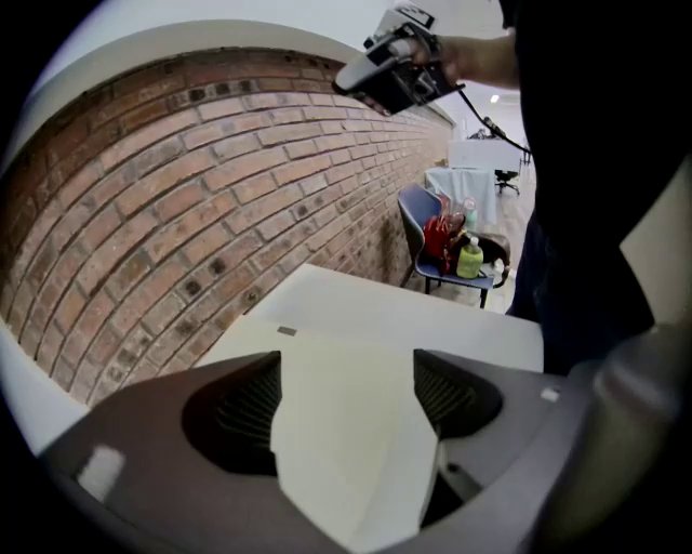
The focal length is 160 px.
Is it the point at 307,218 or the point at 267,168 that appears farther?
the point at 307,218

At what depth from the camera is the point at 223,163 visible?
0.28 m

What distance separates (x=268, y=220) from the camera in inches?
16.22

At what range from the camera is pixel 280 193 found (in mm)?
417

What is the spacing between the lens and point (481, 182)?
100.8cm

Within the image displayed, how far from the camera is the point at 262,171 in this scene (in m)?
0.36

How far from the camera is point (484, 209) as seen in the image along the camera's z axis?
109.5cm

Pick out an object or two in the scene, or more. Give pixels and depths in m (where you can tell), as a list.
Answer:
- green bottle (470, 259): 0.595 m
- folder (346, 444)
- brick wall (161, 216)
- red bag (438, 232): 0.688 m
- blue chair (431, 271): 0.755 m

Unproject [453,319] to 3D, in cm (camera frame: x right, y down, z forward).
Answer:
(19.4, 8.3, 26.3)

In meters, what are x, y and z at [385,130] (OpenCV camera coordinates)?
(0.212, -0.819, 0.732)

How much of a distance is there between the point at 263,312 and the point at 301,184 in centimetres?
39.6

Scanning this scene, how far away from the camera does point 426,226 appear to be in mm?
735

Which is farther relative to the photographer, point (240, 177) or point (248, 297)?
point (248, 297)

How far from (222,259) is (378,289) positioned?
382 millimetres

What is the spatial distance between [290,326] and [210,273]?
0.766 feet

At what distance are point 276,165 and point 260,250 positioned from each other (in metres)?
0.25

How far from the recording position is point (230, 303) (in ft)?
1.21

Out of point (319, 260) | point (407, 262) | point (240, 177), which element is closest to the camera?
point (240, 177)
